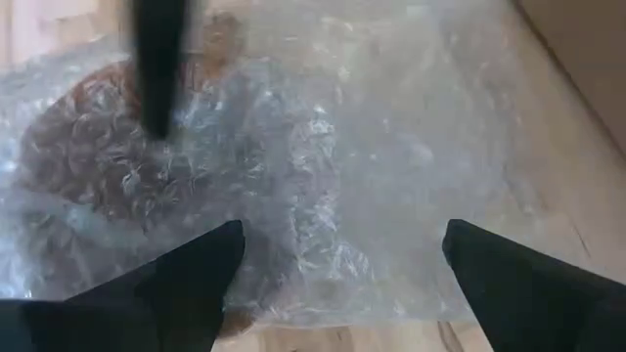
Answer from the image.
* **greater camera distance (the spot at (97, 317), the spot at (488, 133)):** The spot at (488, 133).
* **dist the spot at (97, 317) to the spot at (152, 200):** 121 mm.
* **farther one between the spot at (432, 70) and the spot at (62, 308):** The spot at (432, 70).
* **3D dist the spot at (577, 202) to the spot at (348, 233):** 147 mm.
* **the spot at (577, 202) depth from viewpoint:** 198 mm.
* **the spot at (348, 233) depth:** 185 mm.
